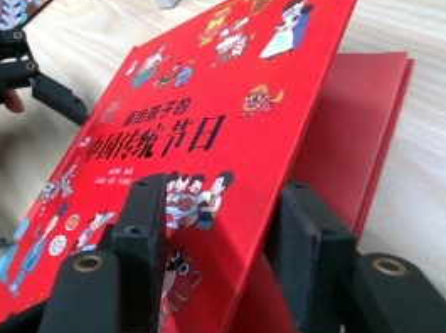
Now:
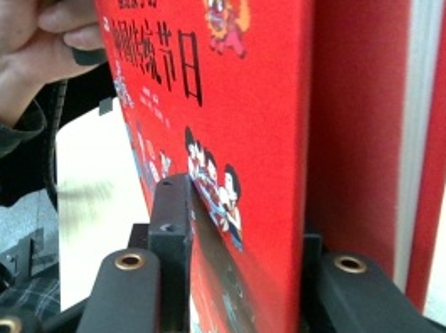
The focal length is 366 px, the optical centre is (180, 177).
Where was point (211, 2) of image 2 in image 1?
moved
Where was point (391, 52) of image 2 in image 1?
moved
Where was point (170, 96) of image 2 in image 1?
moved
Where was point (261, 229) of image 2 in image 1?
moved
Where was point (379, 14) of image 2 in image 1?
moved
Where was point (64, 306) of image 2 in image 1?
out of view
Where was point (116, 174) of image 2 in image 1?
out of view
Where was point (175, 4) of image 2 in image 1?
moved
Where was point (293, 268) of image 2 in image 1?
on the gripper
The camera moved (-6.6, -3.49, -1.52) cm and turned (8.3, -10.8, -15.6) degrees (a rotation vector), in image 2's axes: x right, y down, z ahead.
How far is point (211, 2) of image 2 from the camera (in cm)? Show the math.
Same point in image 1: it moved, so can't triangulate
Depth ≈ 6.5 cm
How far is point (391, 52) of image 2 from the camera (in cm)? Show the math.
Same point in image 1: it moved, so can't triangulate
Depth ≈ 6.0 cm
